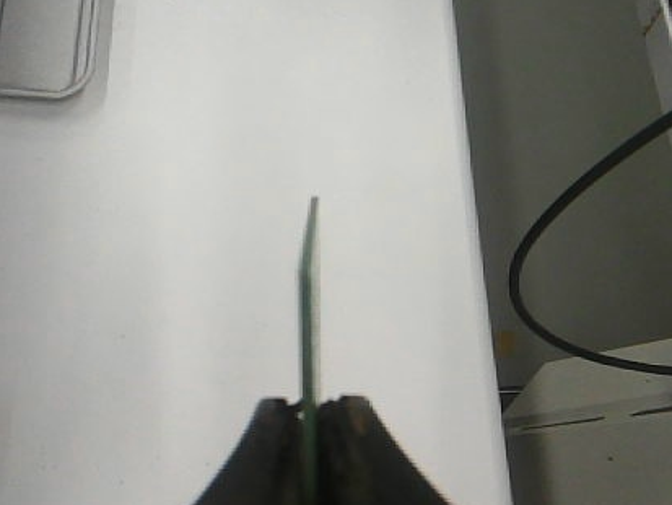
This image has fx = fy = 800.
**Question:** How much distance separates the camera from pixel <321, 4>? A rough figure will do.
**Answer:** 16 inches

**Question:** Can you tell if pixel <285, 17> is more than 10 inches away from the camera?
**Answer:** yes

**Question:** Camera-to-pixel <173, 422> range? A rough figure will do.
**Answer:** 12 inches

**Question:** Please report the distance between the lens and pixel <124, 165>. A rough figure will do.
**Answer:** 14 inches

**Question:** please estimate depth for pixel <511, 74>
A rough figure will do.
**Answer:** 49 inches

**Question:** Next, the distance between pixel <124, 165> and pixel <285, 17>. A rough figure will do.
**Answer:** 4 inches

